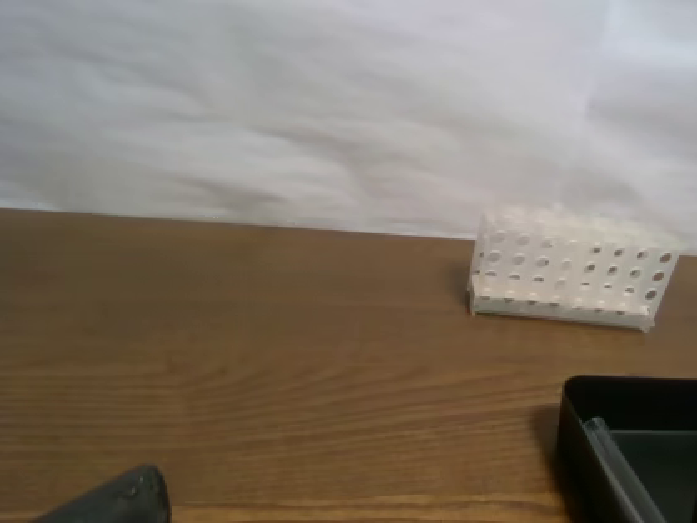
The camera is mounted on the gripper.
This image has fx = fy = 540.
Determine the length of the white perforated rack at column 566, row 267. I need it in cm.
Measured along its longest side, the white perforated rack at column 566, row 267 is about 18.5 cm.
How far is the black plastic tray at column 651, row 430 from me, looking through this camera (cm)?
The black plastic tray at column 651, row 430 is at a depth of 38.9 cm.
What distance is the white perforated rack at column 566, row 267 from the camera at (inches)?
The estimated depth of the white perforated rack at column 566, row 267 from the camera is 19.2 in.
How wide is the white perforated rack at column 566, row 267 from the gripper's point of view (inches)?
To fit around the white perforated rack at column 566, row 267, the fingers should spread 3.7 in.
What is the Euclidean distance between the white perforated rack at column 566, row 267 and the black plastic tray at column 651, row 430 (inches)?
A straight line from the white perforated rack at column 566, row 267 to the black plastic tray at column 651, row 430 would be 6.4 in long.
